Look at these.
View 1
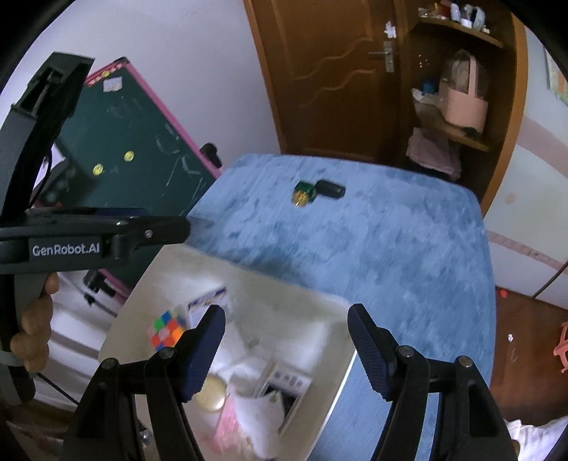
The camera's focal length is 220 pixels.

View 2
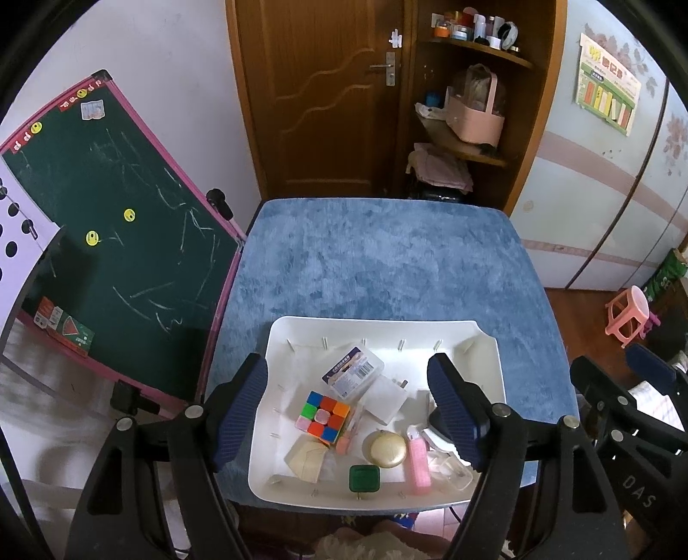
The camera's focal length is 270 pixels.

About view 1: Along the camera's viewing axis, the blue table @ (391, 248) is 33.0 cm out.
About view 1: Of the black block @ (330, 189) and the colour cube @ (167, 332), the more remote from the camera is the black block.
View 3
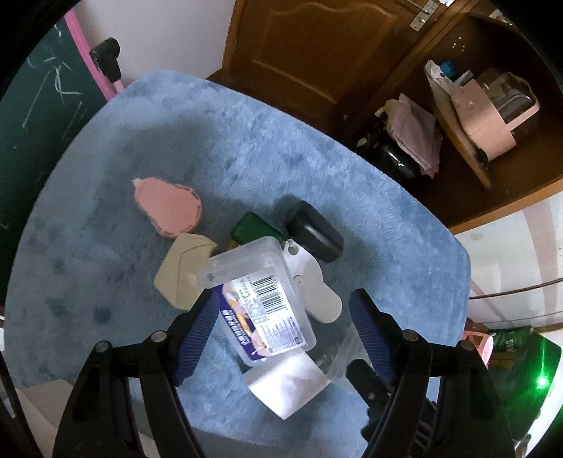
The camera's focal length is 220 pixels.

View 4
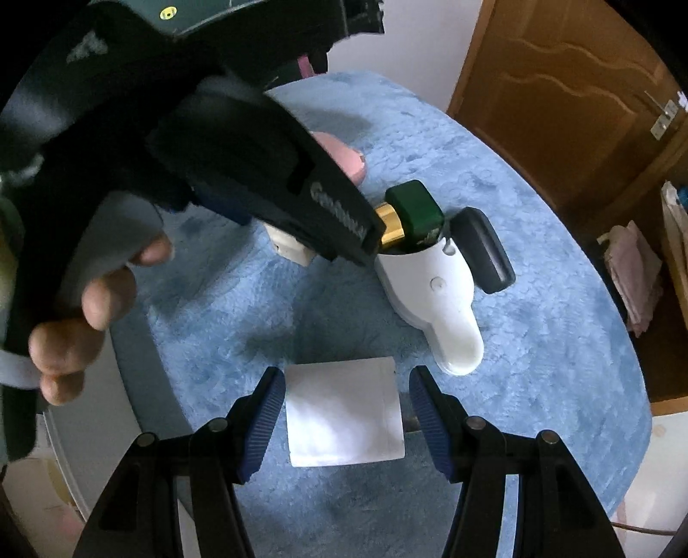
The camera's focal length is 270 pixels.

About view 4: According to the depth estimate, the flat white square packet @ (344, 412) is 11.5 cm from the camera.
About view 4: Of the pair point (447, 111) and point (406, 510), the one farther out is point (447, 111).
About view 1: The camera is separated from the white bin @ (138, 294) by 27.6 cm.
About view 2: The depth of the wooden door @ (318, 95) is 106.8 cm.
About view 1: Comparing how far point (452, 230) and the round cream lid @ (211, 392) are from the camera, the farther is point (452, 230).
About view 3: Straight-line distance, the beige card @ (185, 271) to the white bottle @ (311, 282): 10.3 cm.
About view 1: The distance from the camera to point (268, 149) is 139.7 cm.
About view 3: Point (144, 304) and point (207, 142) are 16.8 cm apart.
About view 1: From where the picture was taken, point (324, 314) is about 25.2 cm away.
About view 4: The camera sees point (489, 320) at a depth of 16.0 cm.
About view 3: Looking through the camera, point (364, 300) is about 9.7 cm away.
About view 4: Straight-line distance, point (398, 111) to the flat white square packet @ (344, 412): 29.0 cm.
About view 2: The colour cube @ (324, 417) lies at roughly 29.7 cm from the camera.
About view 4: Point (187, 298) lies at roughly 15.7 cm from the camera.
